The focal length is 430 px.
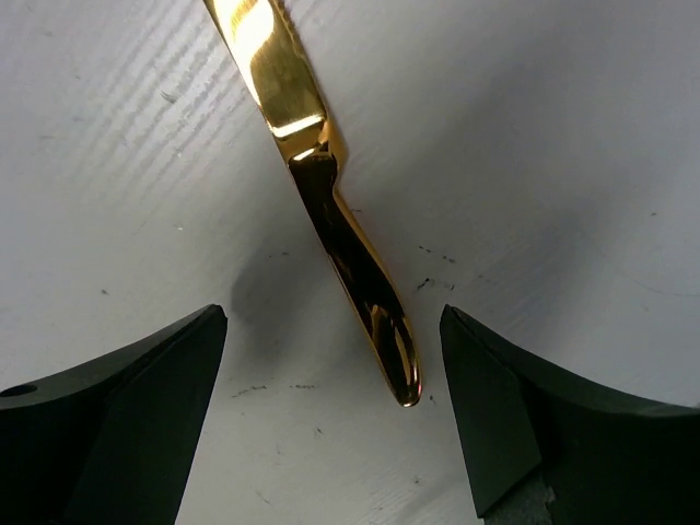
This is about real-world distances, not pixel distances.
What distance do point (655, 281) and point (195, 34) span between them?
17.7 centimetres

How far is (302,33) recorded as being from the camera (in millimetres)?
121

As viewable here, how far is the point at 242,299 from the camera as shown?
158 millimetres

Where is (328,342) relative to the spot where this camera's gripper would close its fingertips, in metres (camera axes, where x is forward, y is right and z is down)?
(0.018, -0.002, 0.012)

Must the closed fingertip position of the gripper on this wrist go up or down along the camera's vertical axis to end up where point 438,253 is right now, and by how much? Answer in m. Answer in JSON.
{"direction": "up", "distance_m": 0.022}

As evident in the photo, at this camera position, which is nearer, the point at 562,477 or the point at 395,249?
the point at 562,477

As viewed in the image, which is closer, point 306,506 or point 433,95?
point 433,95

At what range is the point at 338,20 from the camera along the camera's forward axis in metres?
0.12

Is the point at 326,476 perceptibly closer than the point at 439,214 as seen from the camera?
No

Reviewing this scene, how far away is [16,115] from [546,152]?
0.545 ft

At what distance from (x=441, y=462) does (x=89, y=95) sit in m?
0.20

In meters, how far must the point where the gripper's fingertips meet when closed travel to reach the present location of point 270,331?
0.03

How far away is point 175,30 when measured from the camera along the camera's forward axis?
12.1cm

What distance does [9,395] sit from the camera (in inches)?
2.84

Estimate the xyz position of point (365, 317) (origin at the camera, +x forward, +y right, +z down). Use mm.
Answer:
(158, 6, 18)

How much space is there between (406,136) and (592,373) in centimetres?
12.5

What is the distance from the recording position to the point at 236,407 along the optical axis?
0.594ft

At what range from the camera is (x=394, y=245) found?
0.15m

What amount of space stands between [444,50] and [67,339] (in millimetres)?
171

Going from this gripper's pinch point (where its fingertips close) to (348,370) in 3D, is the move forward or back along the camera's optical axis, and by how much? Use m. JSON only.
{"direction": "forward", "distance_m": 0.024}

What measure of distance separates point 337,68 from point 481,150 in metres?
0.05

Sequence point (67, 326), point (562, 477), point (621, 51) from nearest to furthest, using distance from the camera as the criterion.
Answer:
1. point (562, 477)
2. point (621, 51)
3. point (67, 326)

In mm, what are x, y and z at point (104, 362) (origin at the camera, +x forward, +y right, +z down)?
(93, -54, 20)

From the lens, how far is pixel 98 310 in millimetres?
160

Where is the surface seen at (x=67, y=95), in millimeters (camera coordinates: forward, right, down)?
(128, -86, -53)

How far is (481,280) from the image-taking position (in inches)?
6.15

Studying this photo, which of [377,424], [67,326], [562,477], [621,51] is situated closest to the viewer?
[562,477]
